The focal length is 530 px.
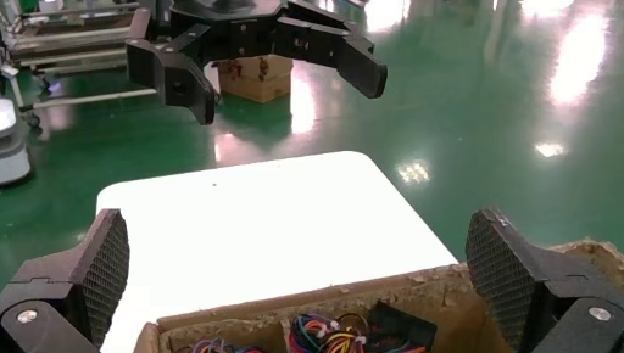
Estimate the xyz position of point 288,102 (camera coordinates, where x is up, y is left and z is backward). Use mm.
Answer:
(427, 147, -3112)

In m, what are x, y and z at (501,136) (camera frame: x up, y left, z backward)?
(0.198, -0.949, -2.802)

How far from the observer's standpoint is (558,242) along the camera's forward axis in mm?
2088

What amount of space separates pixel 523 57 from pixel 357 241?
10.805 feet

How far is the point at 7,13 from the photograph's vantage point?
2947mm

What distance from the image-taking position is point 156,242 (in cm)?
89.6

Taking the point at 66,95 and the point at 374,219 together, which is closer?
the point at 374,219

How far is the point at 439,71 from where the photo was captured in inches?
139.60

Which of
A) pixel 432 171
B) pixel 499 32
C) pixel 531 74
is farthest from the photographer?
pixel 499 32

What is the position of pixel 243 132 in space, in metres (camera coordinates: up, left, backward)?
(0.233, 0.369, -2.790)

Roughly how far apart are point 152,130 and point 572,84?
2.503 metres

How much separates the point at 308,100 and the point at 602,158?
4.973 feet

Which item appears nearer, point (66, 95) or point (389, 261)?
point (389, 261)

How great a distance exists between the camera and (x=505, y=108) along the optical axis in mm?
3082

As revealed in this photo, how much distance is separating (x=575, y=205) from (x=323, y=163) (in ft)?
5.198

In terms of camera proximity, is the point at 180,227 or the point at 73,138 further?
the point at 73,138

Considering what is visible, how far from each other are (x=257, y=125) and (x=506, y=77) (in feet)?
5.435

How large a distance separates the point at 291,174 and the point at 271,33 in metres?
0.752

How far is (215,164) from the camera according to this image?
2510 mm

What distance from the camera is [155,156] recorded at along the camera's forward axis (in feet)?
8.385

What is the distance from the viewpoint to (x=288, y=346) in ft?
1.237

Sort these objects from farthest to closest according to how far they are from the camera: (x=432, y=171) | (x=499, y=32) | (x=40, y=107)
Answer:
(x=499, y=32) > (x=40, y=107) > (x=432, y=171)

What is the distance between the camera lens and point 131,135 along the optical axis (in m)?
2.747
